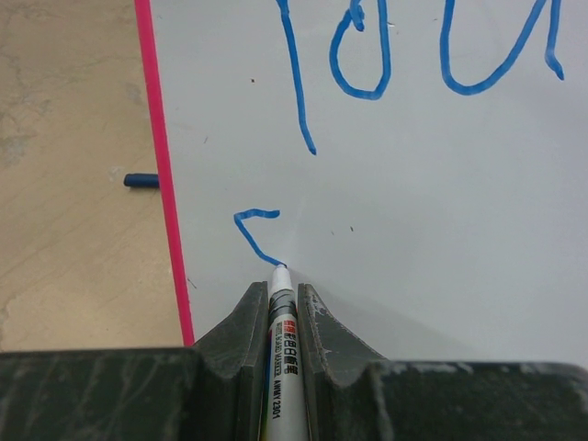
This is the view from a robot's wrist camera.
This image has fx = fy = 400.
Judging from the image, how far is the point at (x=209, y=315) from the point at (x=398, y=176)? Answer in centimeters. 11.5 cm.
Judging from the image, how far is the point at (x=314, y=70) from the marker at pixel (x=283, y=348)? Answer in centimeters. 10.6 cm.
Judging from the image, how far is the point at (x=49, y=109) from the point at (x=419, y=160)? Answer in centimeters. 38.5 cm.
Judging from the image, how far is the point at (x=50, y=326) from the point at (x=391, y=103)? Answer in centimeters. 29.7 cm.
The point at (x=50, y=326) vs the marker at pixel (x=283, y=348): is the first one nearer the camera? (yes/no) No.
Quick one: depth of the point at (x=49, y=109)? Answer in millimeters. 395 mm.
